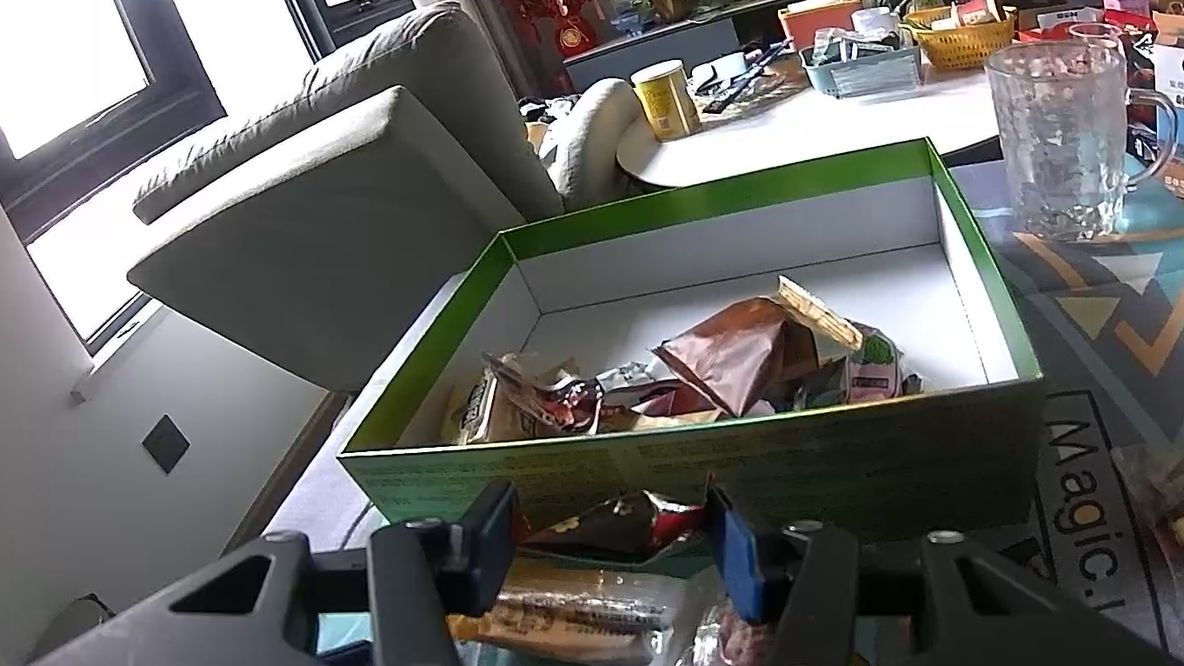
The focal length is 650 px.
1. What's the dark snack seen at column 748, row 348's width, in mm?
46
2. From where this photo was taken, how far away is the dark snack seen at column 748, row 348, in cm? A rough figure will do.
24
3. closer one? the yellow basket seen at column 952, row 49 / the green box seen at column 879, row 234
green box
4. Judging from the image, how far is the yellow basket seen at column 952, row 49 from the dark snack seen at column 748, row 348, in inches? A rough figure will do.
35
